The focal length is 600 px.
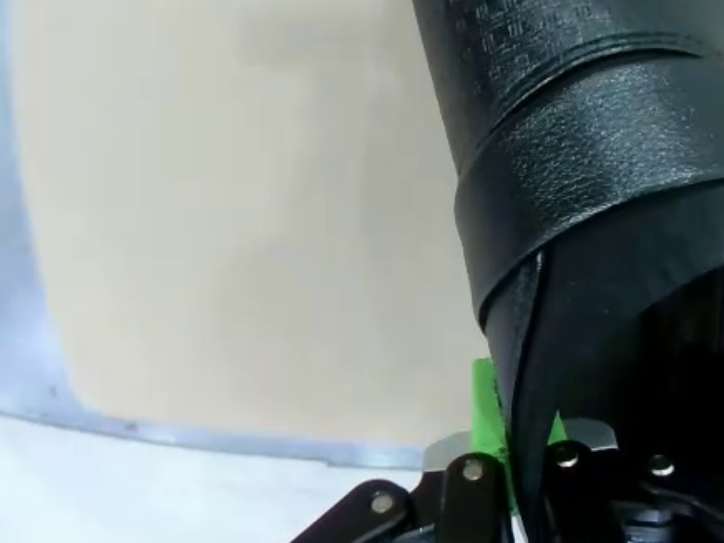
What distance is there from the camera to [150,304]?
293mm

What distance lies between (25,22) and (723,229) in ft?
0.938

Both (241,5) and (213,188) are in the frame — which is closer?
(241,5)

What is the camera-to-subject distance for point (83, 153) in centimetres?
26.1

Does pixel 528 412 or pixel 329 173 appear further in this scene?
pixel 329 173

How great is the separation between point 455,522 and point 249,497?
1664 millimetres

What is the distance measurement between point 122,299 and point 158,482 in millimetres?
1533

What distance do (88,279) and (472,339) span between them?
196 millimetres

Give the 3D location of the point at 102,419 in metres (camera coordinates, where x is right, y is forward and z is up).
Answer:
(-0.737, 1.565, -0.417)

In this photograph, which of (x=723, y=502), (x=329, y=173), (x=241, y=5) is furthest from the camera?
(x=329, y=173)

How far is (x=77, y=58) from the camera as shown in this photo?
242mm

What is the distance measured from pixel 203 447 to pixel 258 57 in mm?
1472

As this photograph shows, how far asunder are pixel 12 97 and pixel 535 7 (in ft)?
0.832

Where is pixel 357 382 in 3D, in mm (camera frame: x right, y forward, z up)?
(-3, 303, -56)

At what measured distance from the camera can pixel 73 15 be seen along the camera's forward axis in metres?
0.233

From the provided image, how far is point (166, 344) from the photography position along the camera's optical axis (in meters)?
0.303

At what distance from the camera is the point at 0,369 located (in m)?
1.548

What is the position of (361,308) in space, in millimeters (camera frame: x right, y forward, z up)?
(-1, 284, -17)

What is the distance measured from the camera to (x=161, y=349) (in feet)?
0.999

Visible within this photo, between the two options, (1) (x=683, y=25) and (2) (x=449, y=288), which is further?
(2) (x=449, y=288)

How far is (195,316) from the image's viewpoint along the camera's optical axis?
29.4cm

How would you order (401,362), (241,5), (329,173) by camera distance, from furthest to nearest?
(401,362), (329,173), (241,5)

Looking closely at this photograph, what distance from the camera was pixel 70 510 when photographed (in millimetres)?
1735
